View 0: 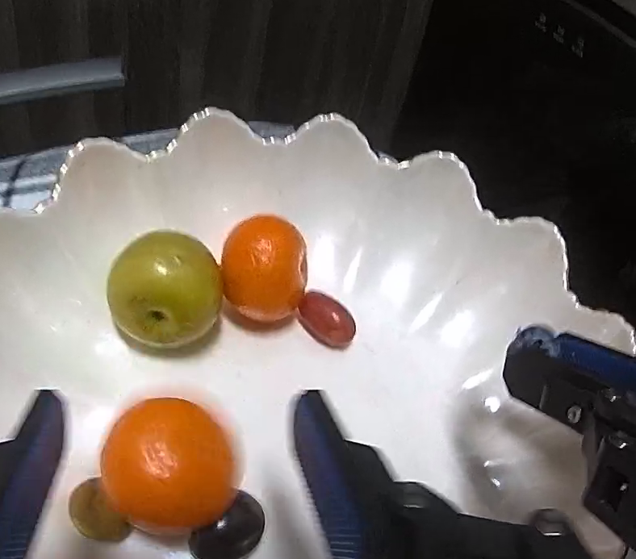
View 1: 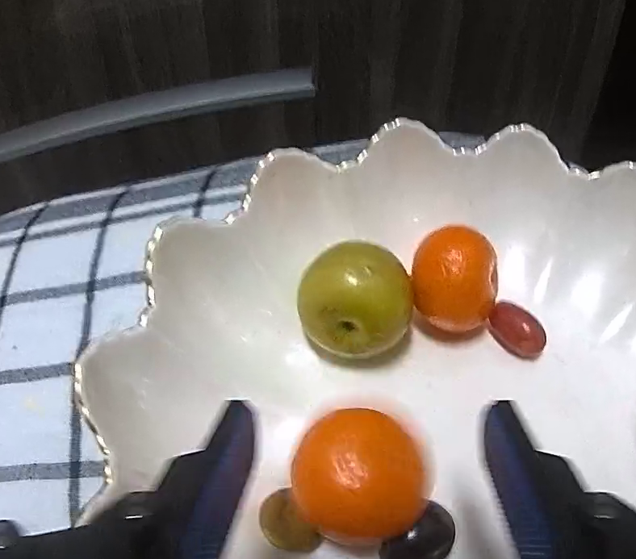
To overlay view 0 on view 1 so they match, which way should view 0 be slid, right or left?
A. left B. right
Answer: B.
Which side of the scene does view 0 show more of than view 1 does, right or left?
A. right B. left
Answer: A.
